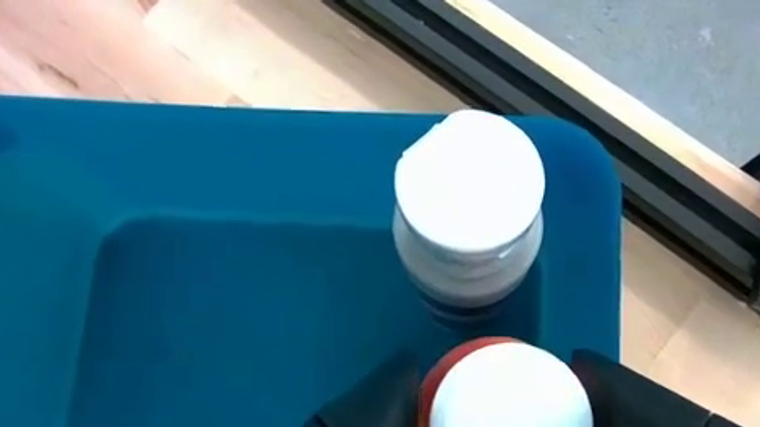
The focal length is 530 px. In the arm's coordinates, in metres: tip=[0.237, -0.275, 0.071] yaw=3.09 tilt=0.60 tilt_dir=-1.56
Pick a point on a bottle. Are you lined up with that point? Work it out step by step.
Bottle: at (468, 170)
Going straight down, the gripper lands at: (507, 375)
Offset right in the picture ≈ -0.008 m
Offset up in the picture ≈ 0.034 m
Picture right, in the arm's axes = (cos(yaw), sin(yaw)) = (cos(3.09), sin(3.09)) = (-0.999, 0.052)
Picture up, in the arm's axes = (-sin(yaw), cos(yaw)) = (-0.052, -0.999)
Move = offset right × picture right + offset up × picture up = -0.008 × (-0.999, 0.052) + 0.034 × (-0.052, -0.999) = (0.006, -0.034) m
Target = tip + move = (0.237, -0.275) + (0.006, -0.034) = (0.243, -0.309) m
Length of the move = √(0.006² + (-0.034)²) = 0.035 m
Lined up (within 0.02 m)? 0.035 ≥ 0.02, so no
